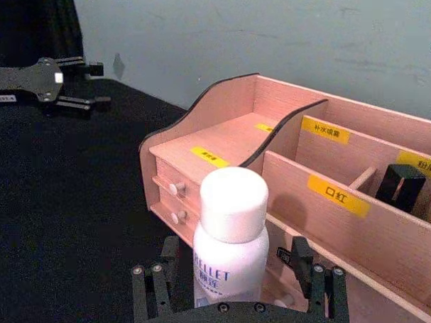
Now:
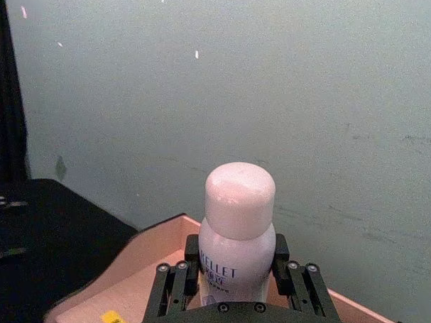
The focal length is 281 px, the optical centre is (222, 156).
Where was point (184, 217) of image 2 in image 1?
[257, 76]
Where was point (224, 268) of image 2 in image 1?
moved
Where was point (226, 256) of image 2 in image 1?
moved
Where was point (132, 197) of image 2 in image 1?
[193, 82]
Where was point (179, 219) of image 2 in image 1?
[253, 77]
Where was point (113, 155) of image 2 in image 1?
[172, 40]
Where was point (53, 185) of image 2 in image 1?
[115, 84]
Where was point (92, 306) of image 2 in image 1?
[180, 143]
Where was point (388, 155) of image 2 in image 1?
out of view
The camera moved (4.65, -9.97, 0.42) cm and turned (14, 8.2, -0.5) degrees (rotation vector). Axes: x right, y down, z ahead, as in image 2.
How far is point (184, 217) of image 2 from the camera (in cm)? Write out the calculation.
Same point in image 1: (257, 76)
Lens distortion: small
Without the rotation = (257, 76) rotated by (-14, -8.2, 0.5) degrees = (216, 147)
Shift in y = 147 − 217 = -70 px
Pixels from centre = 147 − 156 = -9 px
Depth = (focal length × move down − pixels from centre × move ahead) ÷ shift = (281 × (-9.97) − (-9) × 0.42) ÷ (-70) = (-2801.57 − (-3.78)) ÷ (-70) = -2797.79 ÷ (-70) = 40.0 cm
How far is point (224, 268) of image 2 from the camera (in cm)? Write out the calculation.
Same point in image 1: it moved, so can't triangulate
Estimated depth ≈ 13.3 cm
